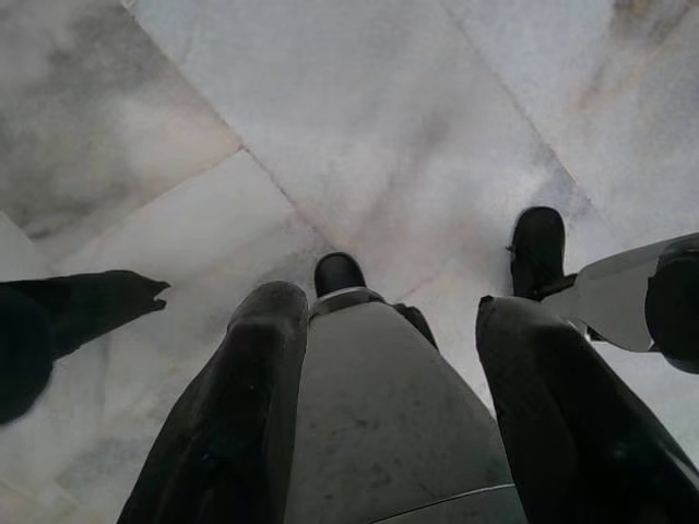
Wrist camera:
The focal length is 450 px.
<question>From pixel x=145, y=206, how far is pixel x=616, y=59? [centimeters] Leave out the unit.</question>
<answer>68.0</answer>
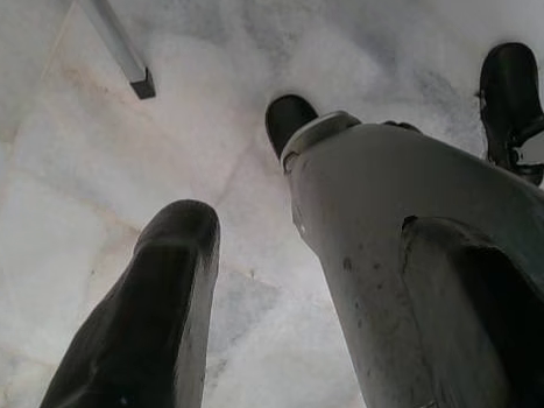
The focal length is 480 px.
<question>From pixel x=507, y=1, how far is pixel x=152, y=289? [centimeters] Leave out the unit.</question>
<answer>65.9</answer>
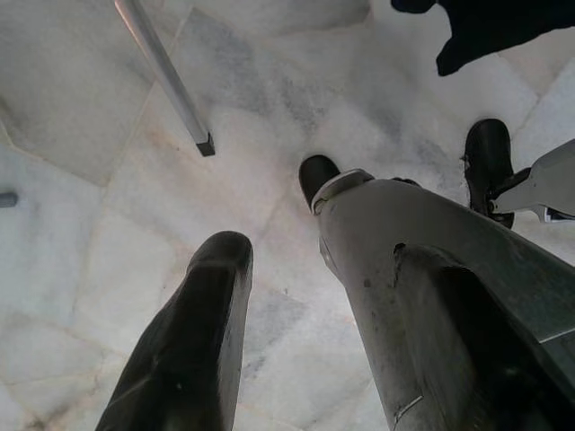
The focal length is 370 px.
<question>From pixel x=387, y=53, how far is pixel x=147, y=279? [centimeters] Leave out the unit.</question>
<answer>56.4</answer>
